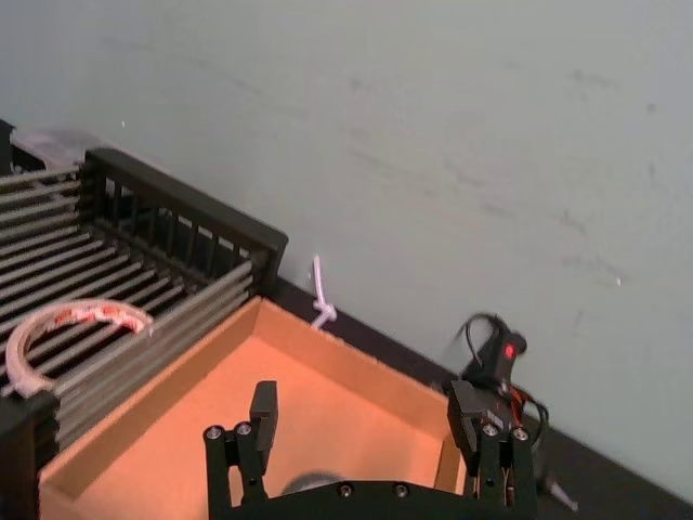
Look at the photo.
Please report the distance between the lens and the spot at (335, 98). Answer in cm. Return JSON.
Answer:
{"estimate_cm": 40.0}
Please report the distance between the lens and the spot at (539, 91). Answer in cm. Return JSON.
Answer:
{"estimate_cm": 33.3}
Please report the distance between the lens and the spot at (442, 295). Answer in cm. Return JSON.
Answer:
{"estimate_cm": 42.4}
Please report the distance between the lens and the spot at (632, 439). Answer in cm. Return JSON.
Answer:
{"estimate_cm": 39.8}
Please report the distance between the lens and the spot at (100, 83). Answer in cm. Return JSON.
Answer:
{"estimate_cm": 51.0}
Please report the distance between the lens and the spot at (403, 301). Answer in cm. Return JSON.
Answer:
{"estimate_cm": 44.3}
